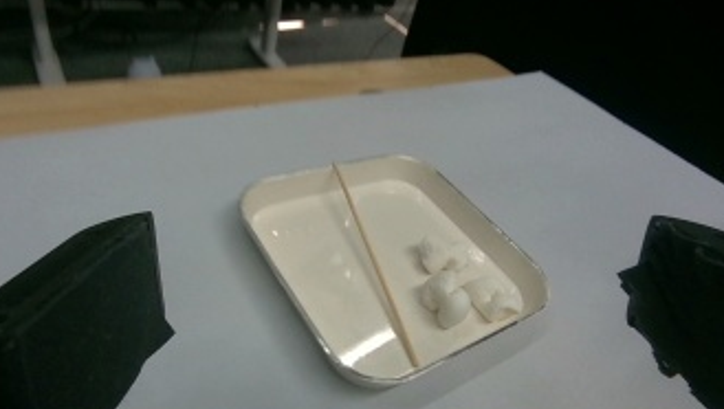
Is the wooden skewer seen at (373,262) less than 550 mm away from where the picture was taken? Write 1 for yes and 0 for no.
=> 1
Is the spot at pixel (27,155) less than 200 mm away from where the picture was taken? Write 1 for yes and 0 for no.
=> 0
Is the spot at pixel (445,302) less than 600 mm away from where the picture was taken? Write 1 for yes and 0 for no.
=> 1
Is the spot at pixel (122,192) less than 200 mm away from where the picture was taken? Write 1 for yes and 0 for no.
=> 0
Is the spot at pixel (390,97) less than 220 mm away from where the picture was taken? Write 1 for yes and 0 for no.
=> 0
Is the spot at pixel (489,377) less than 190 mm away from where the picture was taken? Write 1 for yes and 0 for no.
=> 0
